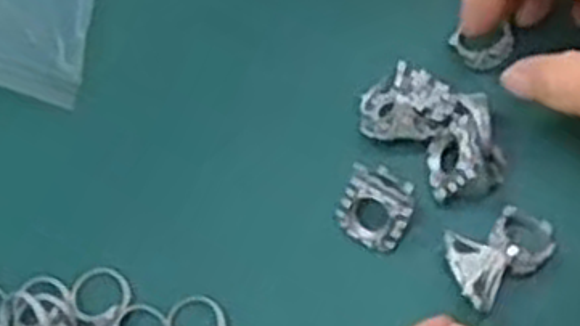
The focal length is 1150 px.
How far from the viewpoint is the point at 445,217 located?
1.419 ft

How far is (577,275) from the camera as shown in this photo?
1.389ft

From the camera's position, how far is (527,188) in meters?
0.43

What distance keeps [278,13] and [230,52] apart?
26 millimetres

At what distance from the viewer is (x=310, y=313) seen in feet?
1.55

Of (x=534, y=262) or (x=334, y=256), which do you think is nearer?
(x=534, y=262)

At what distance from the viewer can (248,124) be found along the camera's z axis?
0.49m

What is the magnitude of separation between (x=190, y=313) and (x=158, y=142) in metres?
0.09

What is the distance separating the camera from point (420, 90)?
422 mm

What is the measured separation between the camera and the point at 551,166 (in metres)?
0.43

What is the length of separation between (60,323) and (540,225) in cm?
18.1

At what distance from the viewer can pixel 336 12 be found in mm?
487

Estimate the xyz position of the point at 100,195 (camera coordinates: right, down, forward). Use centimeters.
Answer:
(-7.8, 1.3, 47.5)

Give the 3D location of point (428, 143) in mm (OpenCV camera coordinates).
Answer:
(52, -7, 431)

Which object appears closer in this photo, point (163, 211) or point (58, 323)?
point (58, 323)

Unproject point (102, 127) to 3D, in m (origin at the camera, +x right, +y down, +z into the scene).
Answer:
(-0.078, -0.015, 0.477)

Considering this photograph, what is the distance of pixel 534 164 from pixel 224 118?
5.17 inches

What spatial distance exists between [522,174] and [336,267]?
95 millimetres

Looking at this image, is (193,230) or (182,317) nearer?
(182,317)

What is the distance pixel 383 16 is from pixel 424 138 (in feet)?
0.26

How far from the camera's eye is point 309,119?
0.49 meters
